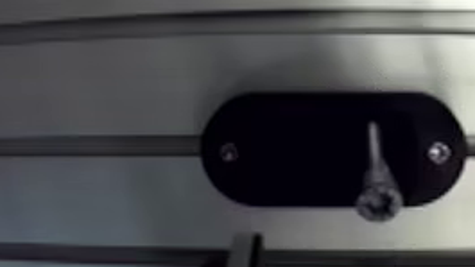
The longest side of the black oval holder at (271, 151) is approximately 10.4 centimetres.
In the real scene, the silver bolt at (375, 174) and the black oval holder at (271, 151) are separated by 4.5 centimetres, point to point.
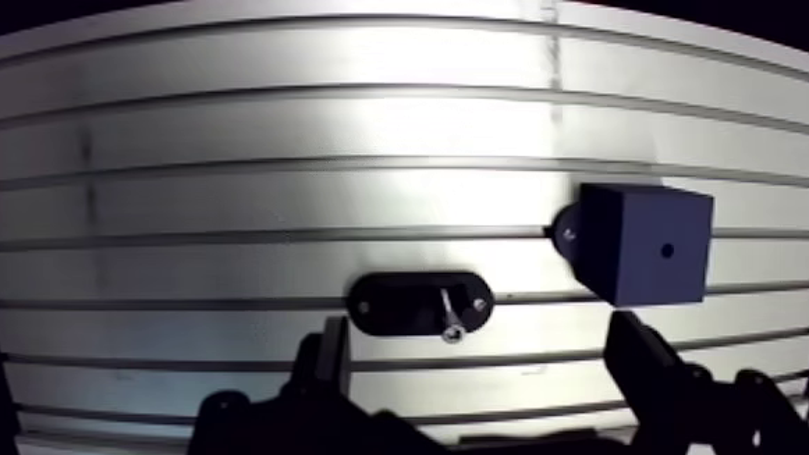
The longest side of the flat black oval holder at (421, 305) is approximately 10.5 centimetres.
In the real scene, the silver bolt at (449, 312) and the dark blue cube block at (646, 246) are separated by 14.1 centimetres, point to point.
